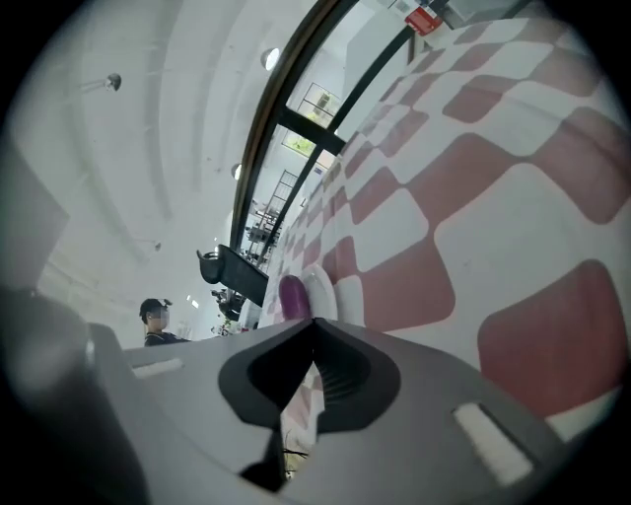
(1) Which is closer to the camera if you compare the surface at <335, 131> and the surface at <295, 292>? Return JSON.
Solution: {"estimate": "surface at <295, 292>"}
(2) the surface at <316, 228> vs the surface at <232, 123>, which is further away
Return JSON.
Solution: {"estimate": "surface at <232, 123>"}
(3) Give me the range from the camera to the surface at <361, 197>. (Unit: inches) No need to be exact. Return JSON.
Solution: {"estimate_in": 9}
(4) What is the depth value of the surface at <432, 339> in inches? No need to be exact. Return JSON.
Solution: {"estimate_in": 3}
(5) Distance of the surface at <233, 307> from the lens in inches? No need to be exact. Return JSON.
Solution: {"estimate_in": 98}
